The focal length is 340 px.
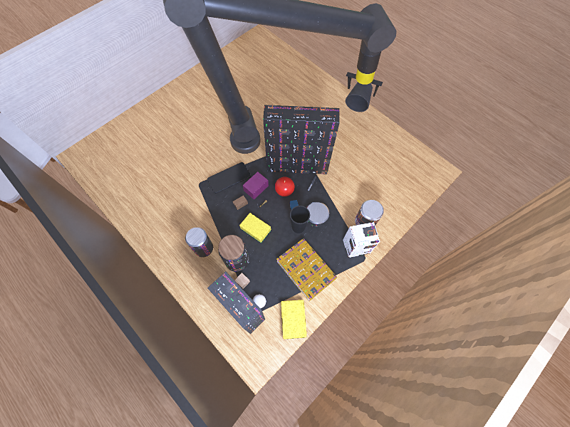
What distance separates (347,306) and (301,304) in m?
0.846

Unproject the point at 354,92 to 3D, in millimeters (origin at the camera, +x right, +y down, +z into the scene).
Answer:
(253, -440, 1224)

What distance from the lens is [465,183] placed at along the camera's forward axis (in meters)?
2.115

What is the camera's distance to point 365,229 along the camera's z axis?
104.0cm

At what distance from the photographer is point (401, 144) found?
132.6 cm

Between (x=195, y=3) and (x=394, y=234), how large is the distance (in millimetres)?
902

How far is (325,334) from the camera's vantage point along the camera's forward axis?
1751mm

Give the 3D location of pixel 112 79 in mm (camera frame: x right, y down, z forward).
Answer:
(-641, -498, 1246)

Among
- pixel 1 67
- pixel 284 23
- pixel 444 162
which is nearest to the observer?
pixel 284 23

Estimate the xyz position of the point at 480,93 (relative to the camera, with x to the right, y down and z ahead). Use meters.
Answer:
(1.405, -0.862, 2.411)

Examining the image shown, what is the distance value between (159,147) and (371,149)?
831 millimetres

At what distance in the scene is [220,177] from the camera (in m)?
1.248

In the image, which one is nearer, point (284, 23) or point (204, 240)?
point (284, 23)

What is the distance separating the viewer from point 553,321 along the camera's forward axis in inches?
19.13

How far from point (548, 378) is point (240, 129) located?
1917mm

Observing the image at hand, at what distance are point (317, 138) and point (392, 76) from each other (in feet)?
5.719

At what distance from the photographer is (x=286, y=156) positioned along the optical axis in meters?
1.166

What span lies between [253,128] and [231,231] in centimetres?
37.3

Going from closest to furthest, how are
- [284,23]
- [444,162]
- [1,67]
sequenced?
[284,23]
[1,67]
[444,162]

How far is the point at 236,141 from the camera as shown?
4.211 feet

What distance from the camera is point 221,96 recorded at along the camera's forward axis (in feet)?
3.412

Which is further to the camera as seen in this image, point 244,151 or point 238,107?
point 244,151

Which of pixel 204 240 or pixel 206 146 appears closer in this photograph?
pixel 204 240
